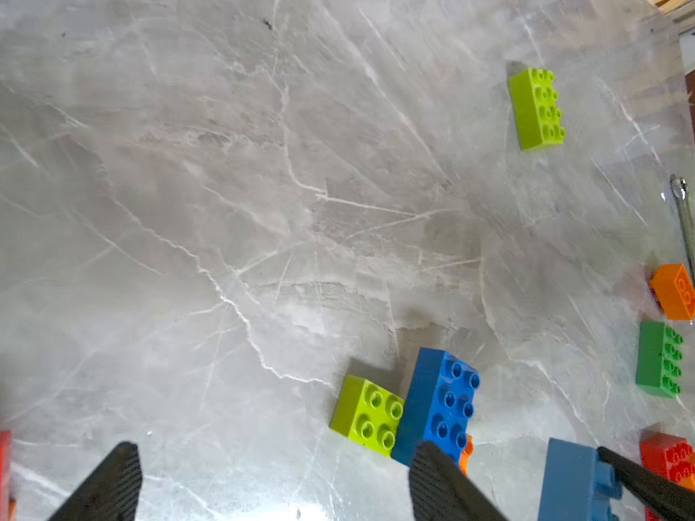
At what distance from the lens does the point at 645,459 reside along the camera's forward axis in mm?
441

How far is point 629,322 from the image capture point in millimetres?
459

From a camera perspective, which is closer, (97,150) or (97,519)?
(97,519)

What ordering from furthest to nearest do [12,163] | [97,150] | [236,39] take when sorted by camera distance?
[236,39], [97,150], [12,163]

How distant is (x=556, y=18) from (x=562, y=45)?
0.03 m

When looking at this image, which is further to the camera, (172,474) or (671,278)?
(671,278)

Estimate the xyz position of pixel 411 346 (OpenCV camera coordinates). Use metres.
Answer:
(0.041, 0.055, 0.277)

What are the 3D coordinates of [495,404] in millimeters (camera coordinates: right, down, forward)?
(108, 103, 322)

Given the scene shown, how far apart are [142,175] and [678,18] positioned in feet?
2.67

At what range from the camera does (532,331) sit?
0.36 meters

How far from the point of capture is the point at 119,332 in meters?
0.17

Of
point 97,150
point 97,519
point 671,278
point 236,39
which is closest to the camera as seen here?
point 97,519

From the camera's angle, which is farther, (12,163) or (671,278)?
(671,278)

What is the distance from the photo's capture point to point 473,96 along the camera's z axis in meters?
0.35

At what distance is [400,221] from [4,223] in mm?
232

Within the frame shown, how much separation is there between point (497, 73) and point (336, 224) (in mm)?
227

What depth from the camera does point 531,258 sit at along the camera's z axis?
1.211 ft

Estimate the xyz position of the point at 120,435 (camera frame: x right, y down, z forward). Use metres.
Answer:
(-0.106, 0.077, 0.163)

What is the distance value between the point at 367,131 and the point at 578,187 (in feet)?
0.86

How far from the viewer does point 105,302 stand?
0.536 ft

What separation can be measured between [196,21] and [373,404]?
0.23 m

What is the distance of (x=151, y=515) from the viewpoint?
169 mm

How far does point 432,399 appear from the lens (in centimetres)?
23.0
